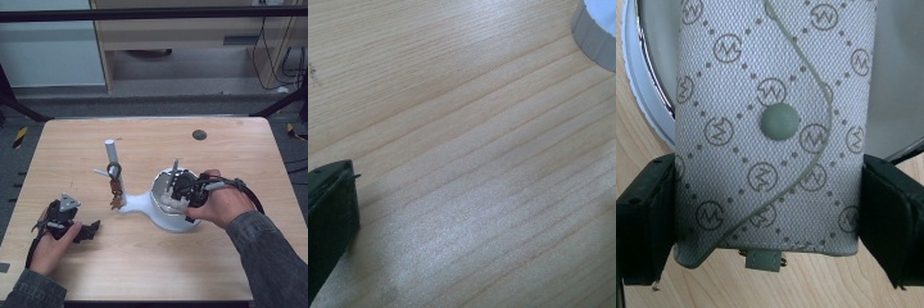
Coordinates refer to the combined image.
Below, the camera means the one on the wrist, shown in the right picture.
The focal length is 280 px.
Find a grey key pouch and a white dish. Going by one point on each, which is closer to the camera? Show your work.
Grey key pouch: at (771, 128), depth ≈ 7.9 cm
White dish: at (919, 71), depth ≈ 11.6 cm
Compare the depths: 7.9 < 11.6
Closer: grey key pouch
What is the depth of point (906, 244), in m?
0.07
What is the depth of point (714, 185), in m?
0.08
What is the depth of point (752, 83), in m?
0.08
